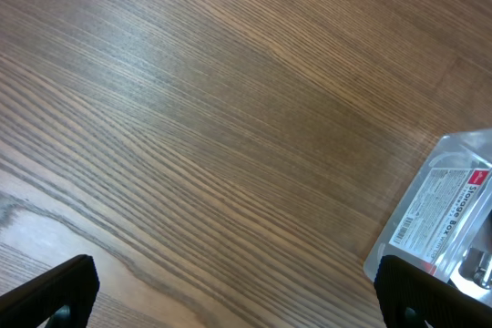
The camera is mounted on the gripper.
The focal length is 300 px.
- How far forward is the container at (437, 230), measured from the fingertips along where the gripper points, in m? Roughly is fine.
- 0.11m
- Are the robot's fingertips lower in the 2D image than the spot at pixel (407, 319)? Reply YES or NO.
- NO
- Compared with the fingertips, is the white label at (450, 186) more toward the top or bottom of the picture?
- top
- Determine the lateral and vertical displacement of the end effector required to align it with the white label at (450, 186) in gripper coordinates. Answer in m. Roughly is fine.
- right 0.17m and down 0.05m
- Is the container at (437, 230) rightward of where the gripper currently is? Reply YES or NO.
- YES
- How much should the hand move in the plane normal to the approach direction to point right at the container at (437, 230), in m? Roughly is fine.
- right 0.15m and down 0.07m
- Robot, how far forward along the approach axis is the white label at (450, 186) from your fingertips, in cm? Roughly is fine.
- 14cm
